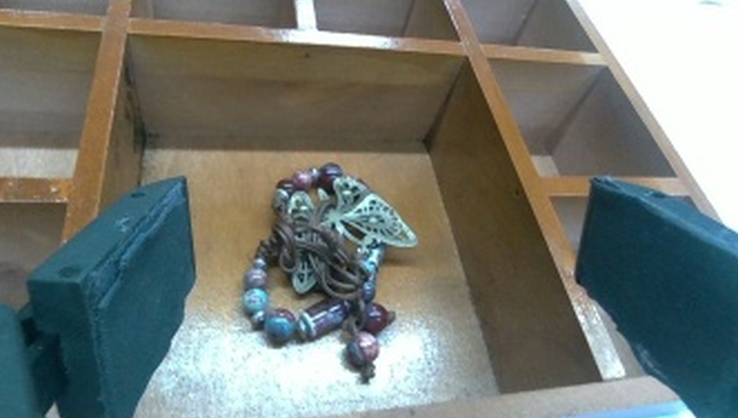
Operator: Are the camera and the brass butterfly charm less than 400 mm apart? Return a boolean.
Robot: True
